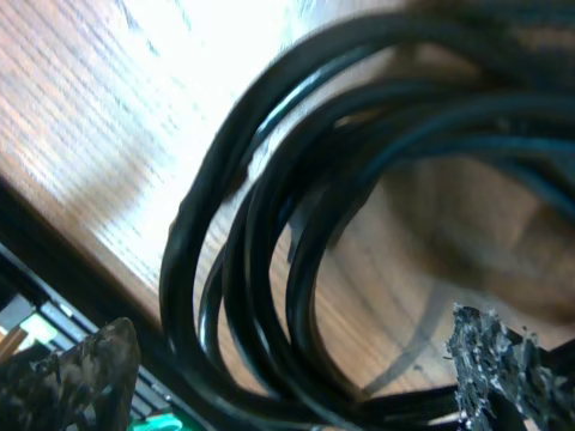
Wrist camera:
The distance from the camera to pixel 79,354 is 83 mm.
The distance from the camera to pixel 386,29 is 90 mm.
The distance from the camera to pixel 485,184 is 106 mm.
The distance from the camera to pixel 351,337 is 160 mm.
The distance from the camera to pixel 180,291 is 127 mm.
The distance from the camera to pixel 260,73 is 107 mm.
